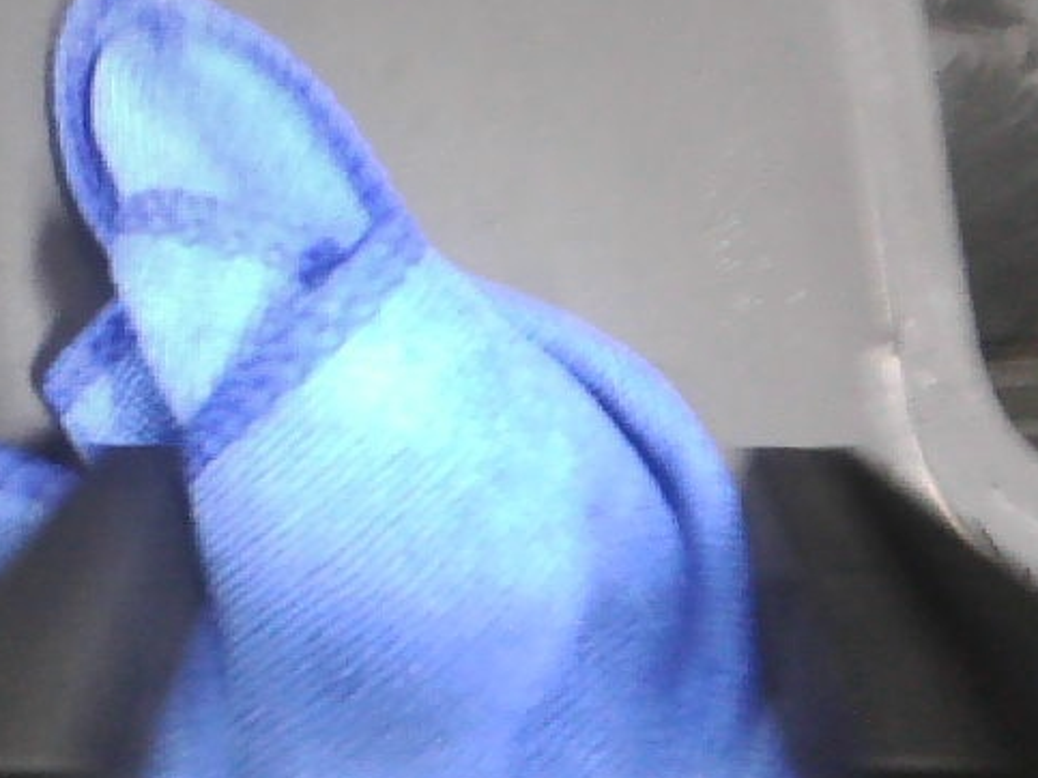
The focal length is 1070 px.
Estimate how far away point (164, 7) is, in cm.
15.2
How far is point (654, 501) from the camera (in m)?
0.14
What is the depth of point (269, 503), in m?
0.11
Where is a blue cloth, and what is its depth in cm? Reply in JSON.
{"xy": [467, 521], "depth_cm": 12.3}
